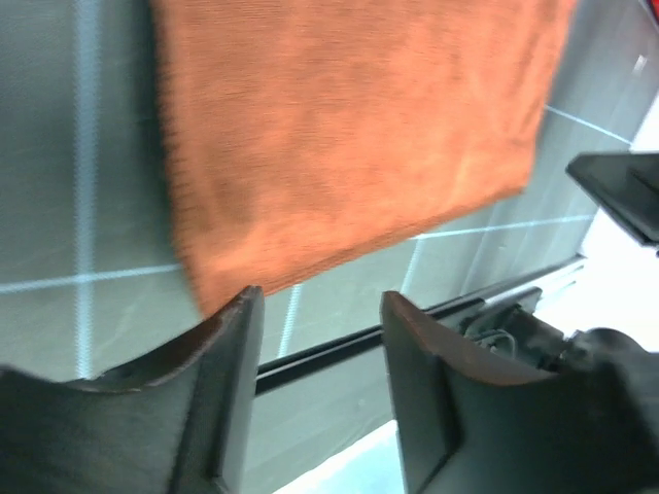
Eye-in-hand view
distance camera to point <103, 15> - 11.6 centimeters
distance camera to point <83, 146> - 12.7 centimeters
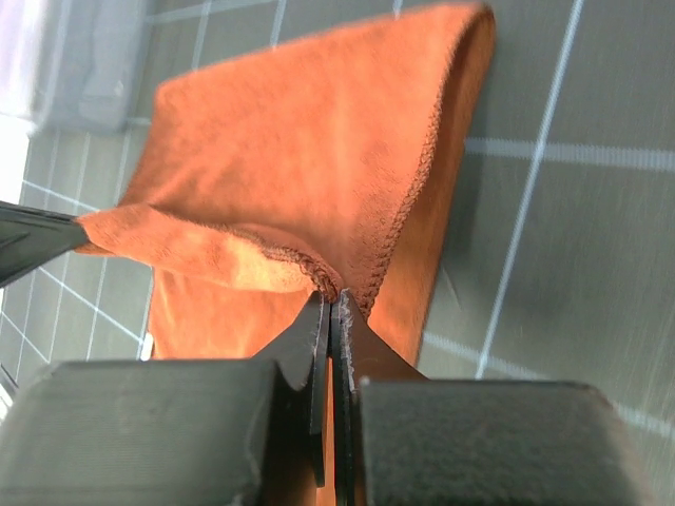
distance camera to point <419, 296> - 22.6 centimeters
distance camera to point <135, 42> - 43.4 centimeters
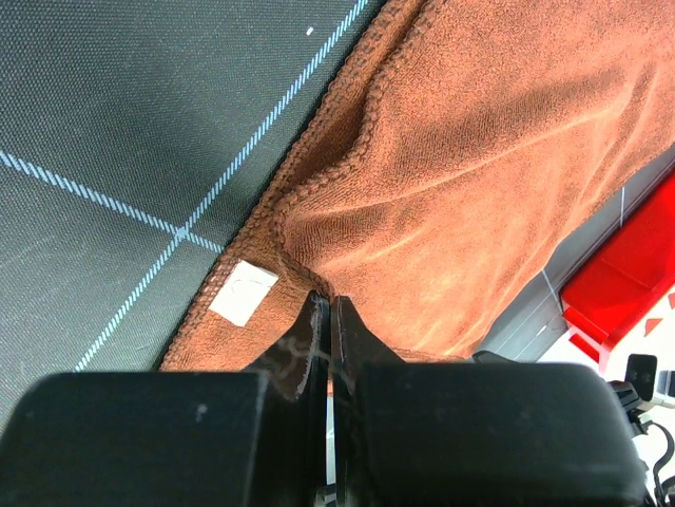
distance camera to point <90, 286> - 12.7 centimeters
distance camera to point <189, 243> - 13.9 centimeters
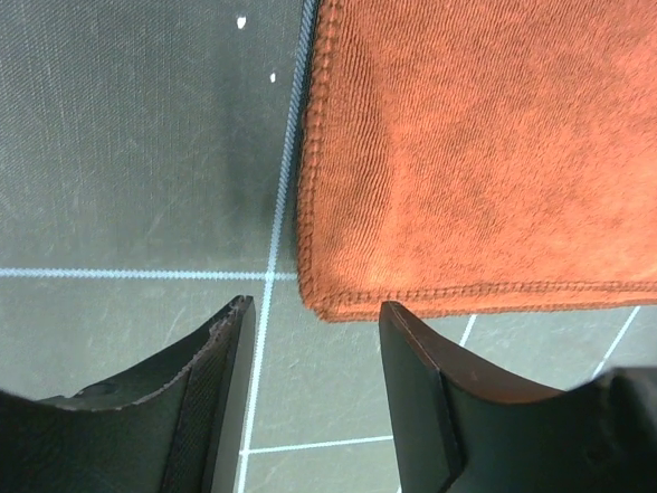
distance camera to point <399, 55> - 14.3 centimeters
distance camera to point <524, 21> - 14.6 centimeters
